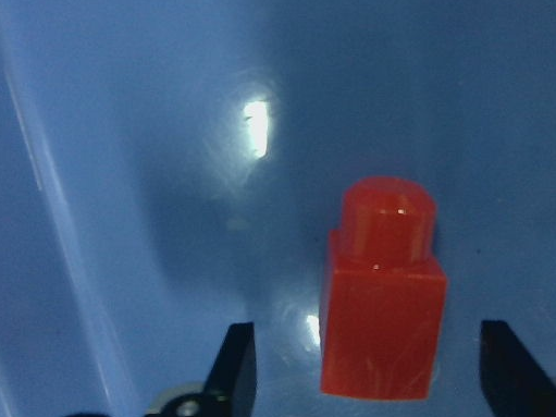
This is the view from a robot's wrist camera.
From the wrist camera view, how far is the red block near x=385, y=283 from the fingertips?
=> 0.034m.
